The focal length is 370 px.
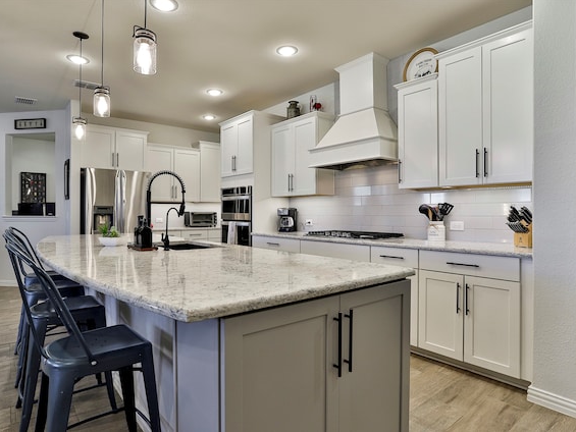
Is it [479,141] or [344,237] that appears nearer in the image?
[479,141]

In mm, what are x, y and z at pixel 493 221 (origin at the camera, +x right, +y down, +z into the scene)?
(1628, 44, 2985)

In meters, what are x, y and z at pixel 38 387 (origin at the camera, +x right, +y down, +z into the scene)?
(-1.61, 1.10, 2.32)

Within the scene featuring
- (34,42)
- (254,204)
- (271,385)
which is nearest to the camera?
(271,385)

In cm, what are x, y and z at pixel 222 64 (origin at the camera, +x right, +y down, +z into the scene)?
(-68, -158, 382)

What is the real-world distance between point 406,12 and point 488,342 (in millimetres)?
2487

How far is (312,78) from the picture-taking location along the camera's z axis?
4.22m

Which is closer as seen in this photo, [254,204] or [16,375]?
[16,375]

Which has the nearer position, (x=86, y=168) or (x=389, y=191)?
(x=389, y=191)

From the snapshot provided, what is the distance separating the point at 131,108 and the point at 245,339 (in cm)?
514

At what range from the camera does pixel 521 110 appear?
261 cm

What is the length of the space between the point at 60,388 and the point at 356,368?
103 centimetres

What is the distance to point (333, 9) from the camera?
2.84 metres

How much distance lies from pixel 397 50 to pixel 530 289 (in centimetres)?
242

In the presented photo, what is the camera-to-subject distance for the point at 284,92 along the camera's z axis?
4.68 meters

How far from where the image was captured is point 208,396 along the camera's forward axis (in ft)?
3.62

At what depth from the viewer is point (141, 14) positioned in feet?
9.38

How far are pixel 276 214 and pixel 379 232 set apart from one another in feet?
5.08

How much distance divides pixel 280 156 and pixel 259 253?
102 inches

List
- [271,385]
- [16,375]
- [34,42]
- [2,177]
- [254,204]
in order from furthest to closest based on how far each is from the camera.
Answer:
[2,177] > [254,204] > [34,42] > [16,375] > [271,385]

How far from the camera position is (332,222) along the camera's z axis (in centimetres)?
434

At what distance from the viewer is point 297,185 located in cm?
440

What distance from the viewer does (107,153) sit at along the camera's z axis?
5.27 m
